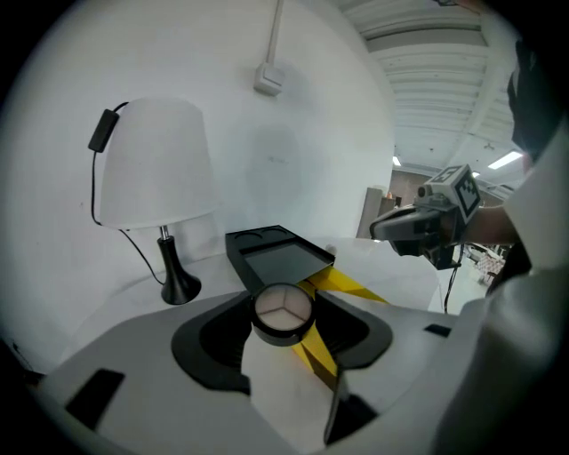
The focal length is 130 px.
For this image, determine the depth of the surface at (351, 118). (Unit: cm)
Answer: 62.3 cm.
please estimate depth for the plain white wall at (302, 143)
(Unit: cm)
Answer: 48.2 cm.
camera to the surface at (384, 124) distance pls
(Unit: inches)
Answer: 38.3 in.
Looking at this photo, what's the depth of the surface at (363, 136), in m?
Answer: 0.754 m.
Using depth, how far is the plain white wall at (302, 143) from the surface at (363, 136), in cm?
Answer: 63.5 cm.
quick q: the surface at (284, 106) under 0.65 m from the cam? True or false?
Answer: True.
